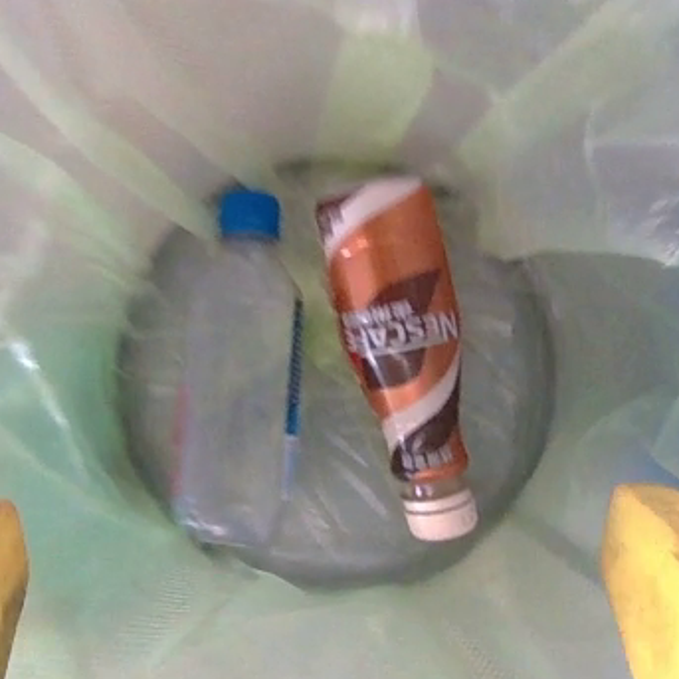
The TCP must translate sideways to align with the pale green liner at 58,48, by 7.1 centimetres left.
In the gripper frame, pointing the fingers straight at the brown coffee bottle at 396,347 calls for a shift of 4.2 centimetres right and 12.0 centimetres down.
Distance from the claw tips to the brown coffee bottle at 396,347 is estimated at 25.3 centimetres.
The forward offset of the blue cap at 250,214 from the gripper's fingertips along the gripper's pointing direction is 28.3 centimetres.
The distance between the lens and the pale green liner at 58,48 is 22.0 centimetres.
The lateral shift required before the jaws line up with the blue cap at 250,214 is 2.6 centimetres left.
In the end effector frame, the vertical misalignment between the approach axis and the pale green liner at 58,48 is 2.6 centimetres up.
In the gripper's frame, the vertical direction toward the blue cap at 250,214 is down.
